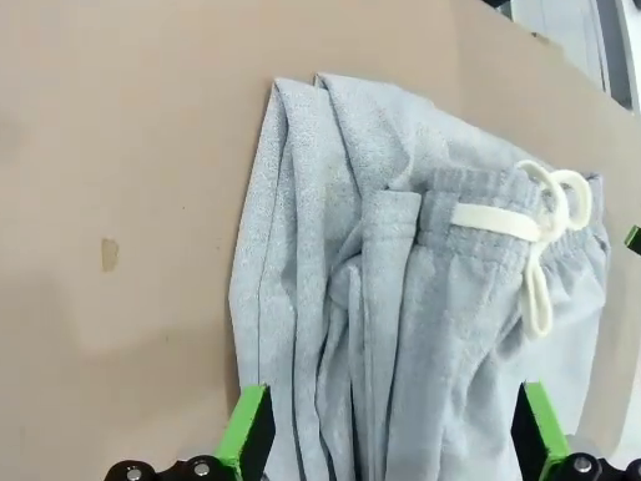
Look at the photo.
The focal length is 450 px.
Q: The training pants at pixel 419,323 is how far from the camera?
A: 18.3 centimetres.
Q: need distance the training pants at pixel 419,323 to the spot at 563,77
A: 33.9 centimetres.
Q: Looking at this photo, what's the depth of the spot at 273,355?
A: 19.8 centimetres.
